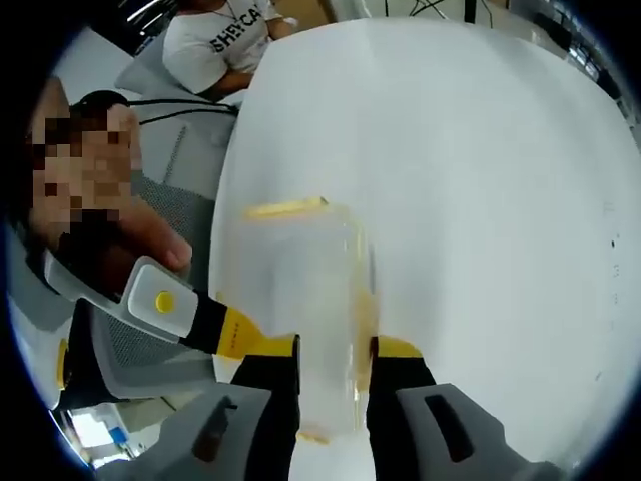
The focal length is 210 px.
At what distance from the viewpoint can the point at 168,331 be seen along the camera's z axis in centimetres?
5.6

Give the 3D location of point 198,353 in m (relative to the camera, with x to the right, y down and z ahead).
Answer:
(-0.192, 0.162, 0.242)

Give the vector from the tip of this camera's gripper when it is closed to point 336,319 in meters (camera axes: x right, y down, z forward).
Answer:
(-0.004, 0.016, 0.065)

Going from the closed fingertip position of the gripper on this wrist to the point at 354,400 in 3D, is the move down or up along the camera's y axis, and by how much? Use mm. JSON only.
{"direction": "down", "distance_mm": 105}

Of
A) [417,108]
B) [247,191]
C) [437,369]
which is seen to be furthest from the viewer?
[247,191]

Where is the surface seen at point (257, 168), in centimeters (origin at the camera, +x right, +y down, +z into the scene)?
(-9.0, -9.6, 24.8)

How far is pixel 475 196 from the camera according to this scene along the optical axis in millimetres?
167

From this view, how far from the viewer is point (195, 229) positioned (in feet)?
0.84

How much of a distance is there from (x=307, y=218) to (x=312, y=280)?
62mm

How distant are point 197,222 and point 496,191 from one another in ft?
1.21

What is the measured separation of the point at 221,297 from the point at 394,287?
20.4 cm

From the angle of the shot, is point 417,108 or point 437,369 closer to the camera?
point 437,369

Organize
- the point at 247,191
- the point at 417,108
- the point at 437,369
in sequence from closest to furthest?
the point at 437,369, the point at 417,108, the point at 247,191

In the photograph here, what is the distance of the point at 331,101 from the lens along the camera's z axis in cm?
23.1

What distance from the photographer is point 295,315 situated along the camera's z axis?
0.672 feet

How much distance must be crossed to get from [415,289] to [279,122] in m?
0.26

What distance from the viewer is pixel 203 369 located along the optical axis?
23.1 centimetres

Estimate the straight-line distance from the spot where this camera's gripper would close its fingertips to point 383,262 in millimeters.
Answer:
81

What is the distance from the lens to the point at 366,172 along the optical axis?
203 mm

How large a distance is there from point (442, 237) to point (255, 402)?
185 mm

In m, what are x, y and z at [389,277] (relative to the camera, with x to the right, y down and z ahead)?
(0.054, 0.029, 0.184)

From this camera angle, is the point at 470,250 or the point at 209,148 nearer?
the point at 470,250

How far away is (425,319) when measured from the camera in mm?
168

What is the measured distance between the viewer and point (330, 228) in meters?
0.21

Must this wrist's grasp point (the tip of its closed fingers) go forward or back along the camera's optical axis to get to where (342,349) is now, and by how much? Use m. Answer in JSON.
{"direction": "forward", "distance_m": 0.059}

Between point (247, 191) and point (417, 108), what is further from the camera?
point (247, 191)

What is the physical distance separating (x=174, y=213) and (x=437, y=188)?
0.32 metres
